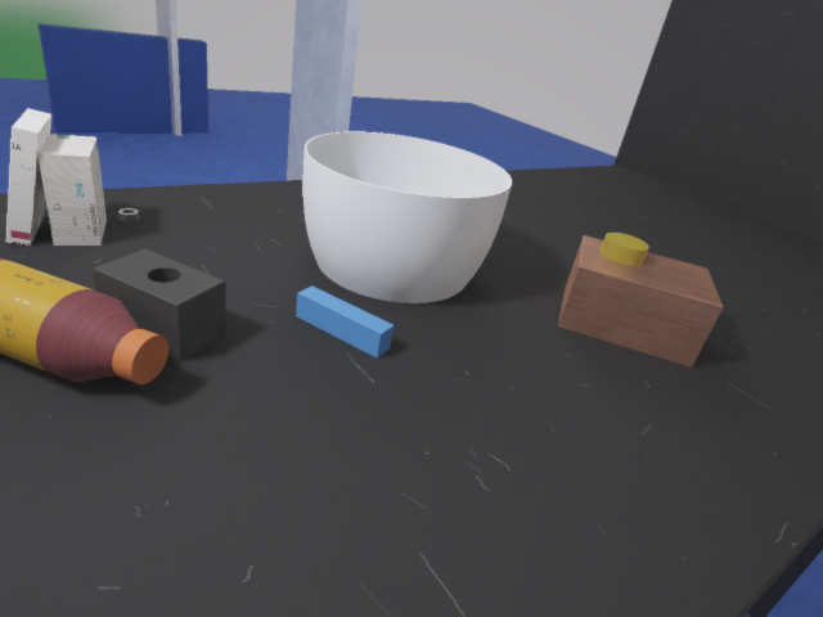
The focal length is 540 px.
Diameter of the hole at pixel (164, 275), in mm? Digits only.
21

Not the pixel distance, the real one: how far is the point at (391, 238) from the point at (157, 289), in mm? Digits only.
174

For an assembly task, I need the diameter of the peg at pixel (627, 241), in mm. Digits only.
39

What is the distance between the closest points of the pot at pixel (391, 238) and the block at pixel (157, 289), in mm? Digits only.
108

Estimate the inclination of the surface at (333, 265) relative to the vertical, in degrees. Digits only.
19

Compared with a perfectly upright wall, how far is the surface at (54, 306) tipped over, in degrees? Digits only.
65

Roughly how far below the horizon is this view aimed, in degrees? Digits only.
30

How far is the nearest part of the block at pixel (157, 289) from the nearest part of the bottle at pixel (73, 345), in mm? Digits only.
11

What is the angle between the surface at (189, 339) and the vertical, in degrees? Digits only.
0

